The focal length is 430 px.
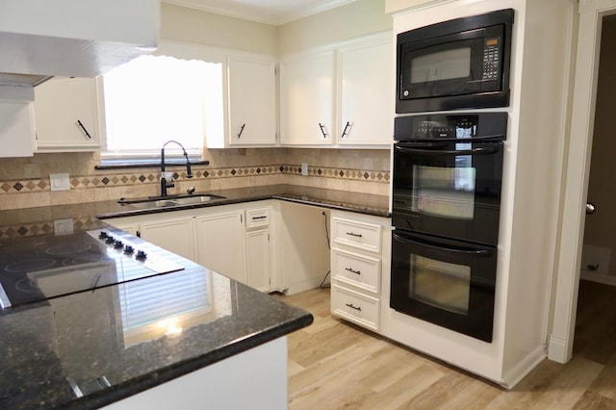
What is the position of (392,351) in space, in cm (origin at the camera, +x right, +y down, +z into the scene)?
(54, 95, 278)

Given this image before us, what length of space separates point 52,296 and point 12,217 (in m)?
1.68

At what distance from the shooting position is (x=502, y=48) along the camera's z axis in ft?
6.89

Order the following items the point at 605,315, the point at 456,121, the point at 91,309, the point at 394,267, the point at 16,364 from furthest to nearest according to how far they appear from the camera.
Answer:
the point at 605,315
the point at 394,267
the point at 456,121
the point at 91,309
the point at 16,364

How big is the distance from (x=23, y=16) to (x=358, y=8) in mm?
2935

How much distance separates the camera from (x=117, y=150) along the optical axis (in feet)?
10.9

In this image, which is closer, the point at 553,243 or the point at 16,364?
the point at 16,364

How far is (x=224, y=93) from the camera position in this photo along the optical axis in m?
3.57

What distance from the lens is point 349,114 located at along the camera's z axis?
3252 millimetres

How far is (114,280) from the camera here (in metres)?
1.40

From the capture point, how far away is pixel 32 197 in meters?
2.95

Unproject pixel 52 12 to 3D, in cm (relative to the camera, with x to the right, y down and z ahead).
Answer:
(-41, -31, 69)

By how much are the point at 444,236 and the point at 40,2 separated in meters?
2.17

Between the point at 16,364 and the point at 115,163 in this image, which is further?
the point at 115,163

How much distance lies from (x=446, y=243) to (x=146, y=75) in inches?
101

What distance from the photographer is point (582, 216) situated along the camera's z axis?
8.32 feet

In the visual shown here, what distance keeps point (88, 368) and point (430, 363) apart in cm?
222

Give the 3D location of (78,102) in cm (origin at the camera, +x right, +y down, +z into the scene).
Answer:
(-149, -67, 280)

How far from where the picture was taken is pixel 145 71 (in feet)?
11.1

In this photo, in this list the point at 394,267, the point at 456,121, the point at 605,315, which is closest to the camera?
the point at 456,121

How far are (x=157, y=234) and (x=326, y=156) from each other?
5.46 feet

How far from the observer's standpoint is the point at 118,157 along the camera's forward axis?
3.35m

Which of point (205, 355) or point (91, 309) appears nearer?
point (205, 355)
